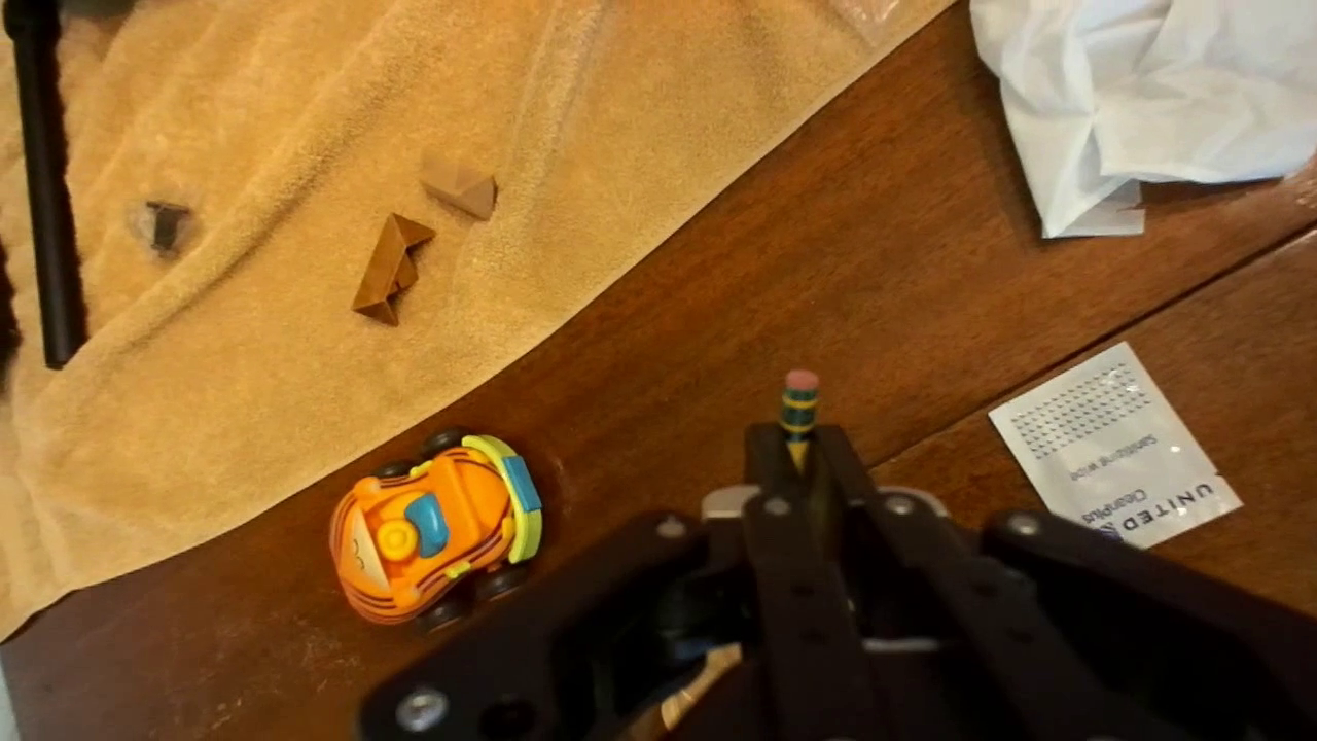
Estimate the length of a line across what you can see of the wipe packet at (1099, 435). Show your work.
Actual size ≈ 8.0 cm
Edges: (1059, 374), (1167, 539)
Size in pixels = √((1167 − 1059)² + (539 − 374)²) = 197 px
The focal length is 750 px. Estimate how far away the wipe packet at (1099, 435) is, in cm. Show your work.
Distance from the camera = focal length × actual size / size in pixels = 750 × 8.0 / 197 = 30.5 cm
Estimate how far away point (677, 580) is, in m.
0.11
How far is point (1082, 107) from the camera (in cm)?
31.0
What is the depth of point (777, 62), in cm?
38.4
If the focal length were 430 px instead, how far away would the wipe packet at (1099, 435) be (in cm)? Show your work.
Distance from the camera = focal length × actual size / size in pixels = 430 × 8.0 / 197 = 17.5 cm
